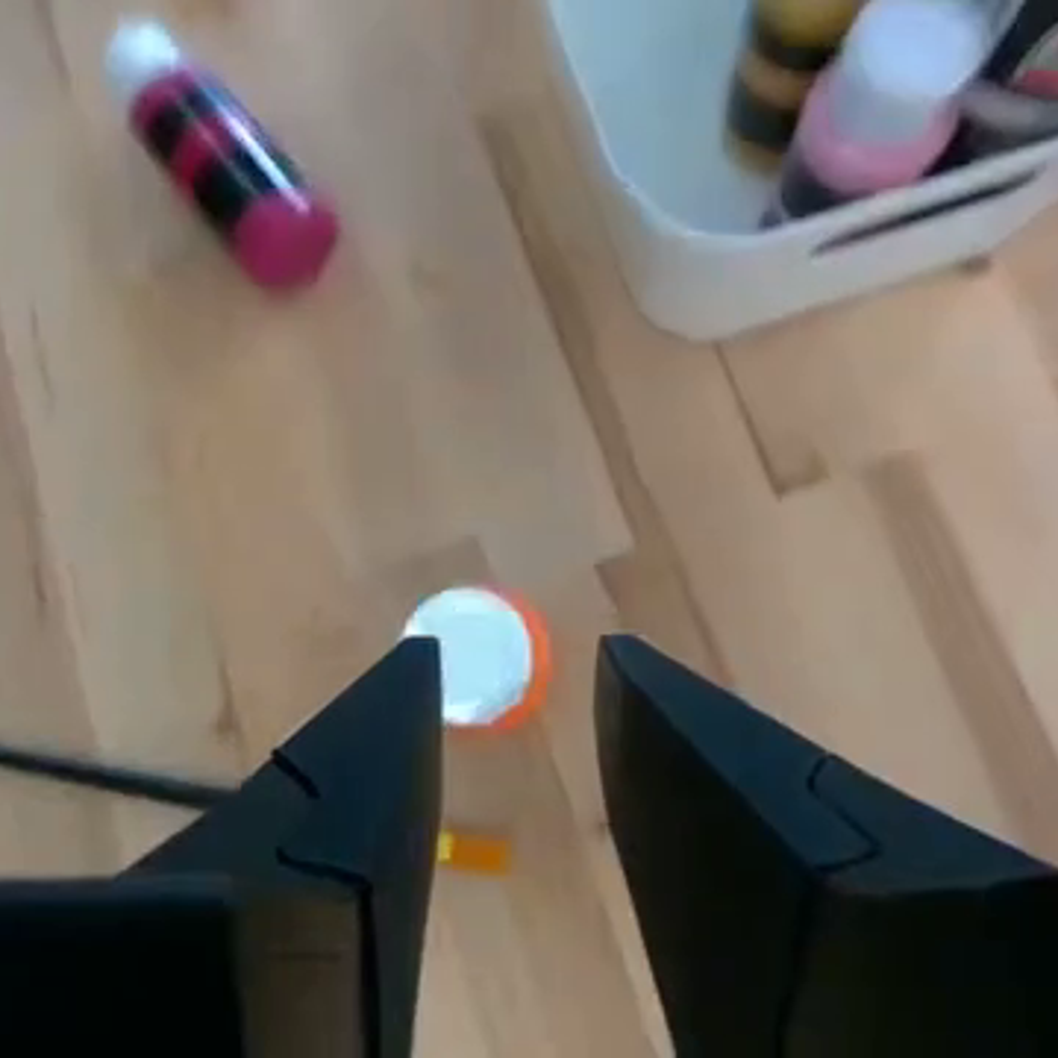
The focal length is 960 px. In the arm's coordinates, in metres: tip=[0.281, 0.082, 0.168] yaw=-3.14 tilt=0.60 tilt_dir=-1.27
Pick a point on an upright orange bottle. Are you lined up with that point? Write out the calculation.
Upright orange bottle: pixel (480, 653)
Where the gripper would land if lowered straight down: (605, 707)
Offset right in the picture ≈ -0.019 m
Offset up in the picture ≈ 0.008 m
Picture right, in the arm's axes = (cos(yaw), sin(yaw)) = (cos(-3.14), sin(-3.14)) = (-1.000, -0.002)
Picture up, in the arm's axes = (-sin(yaw), cos(yaw)) = (0.002, -1.000)
Move = offset right × picture right + offset up × picture up = -0.019 × (-1.000, -0.002) + 0.008 × (0.002, -1.000) = (0.019, -0.008) m
New position = tip + move = (0.281, 0.082) + (0.019, -0.008) = (0.300, 0.074) m
Distance to move = √(0.019² + (-0.008)²) = 0.021 m
Lined up (within 0.02 m)? 0.021 ≥ 0.02, so no
